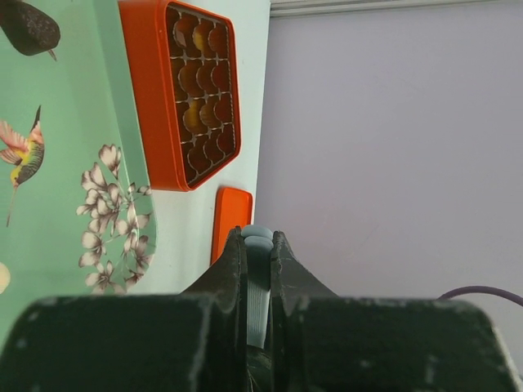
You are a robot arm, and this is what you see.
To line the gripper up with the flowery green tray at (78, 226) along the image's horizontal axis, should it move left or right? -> Left.
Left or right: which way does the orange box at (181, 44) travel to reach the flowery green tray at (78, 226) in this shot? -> Left.
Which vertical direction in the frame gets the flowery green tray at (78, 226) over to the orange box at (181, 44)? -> Up.
